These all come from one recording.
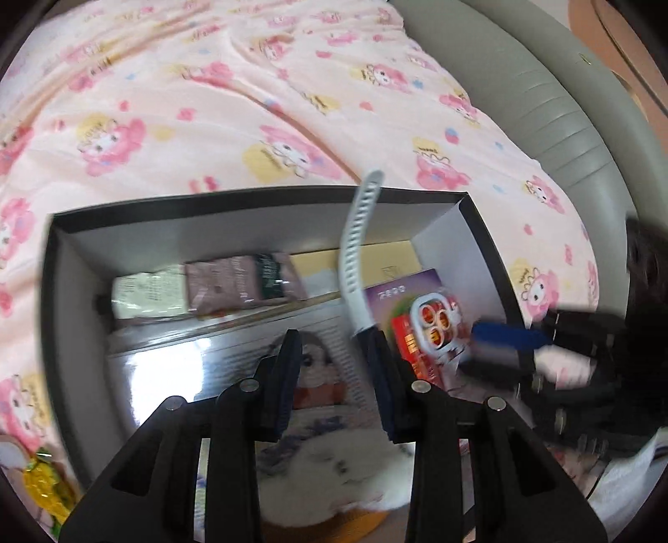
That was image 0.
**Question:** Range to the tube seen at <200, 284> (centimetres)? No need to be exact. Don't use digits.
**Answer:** Fourteen centimetres

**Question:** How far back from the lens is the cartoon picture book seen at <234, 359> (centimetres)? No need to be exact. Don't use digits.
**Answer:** Fourteen centimetres

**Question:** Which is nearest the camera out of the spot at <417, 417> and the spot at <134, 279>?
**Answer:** The spot at <417, 417>

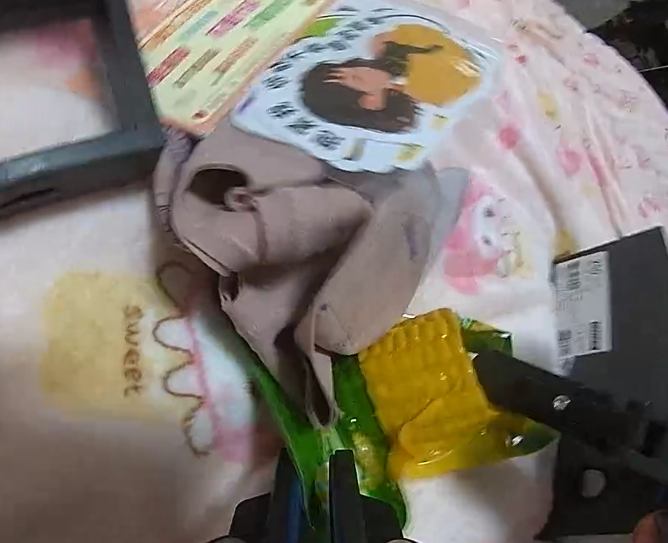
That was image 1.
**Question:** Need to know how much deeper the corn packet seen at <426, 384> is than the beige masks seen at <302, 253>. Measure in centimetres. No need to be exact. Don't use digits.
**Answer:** Two centimetres

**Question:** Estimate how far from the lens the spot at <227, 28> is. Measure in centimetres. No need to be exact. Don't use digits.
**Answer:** Fourteen centimetres

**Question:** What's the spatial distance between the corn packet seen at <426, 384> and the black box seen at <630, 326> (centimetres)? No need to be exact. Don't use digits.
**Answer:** Twenty-two centimetres

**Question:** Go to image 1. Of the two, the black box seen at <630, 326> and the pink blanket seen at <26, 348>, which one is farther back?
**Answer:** The black box

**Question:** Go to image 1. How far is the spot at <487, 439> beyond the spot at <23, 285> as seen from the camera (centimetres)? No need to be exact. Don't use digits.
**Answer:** Six centimetres

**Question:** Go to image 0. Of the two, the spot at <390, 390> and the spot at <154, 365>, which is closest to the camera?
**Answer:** The spot at <390, 390>

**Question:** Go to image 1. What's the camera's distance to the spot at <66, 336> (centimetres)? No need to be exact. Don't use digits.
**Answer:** Nine centimetres

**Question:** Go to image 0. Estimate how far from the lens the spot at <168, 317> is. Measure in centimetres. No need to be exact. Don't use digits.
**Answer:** Thirteen centimetres

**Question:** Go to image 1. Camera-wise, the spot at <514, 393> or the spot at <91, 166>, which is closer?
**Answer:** The spot at <91, 166>

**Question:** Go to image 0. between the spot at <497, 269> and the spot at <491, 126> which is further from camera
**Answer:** The spot at <491, 126>

